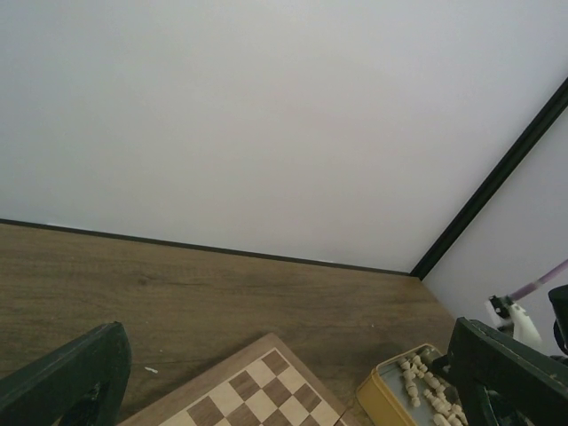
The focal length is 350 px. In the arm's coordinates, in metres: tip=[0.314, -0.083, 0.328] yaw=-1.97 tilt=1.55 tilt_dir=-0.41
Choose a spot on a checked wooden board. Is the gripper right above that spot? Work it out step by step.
Checked wooden board: at (263, 386)
Spot straight below the gripper: below the image
Error right in the image ≈ 0.103 m
Error up in the image ≈ 0.221 m
Image right, in the arm's axes = (cos(yaw), sin(yaw)) = (cos(-1.97), sin(-1.97)) = (-0.389, -0.921)
Image up, in the arm's axes = (-sin(yaw), cos(yaw)) = (0.921, -0.389)
Move = error right * image right + error up * image up = 0.103 * (-0.389, -0.921) + 0.221 * (0.921, -0.389) = (0.163, -0.181) m
Goal = tip + move = (0.314, -0.083) + (0.163, -0.181) = (0.477, -0.264) m
Distance to move = sqrt(0.163^2 + (-0.181)^2) = 0.244 m
Lined up (within 0.02 m)? 0.244 >= 0.02, so no
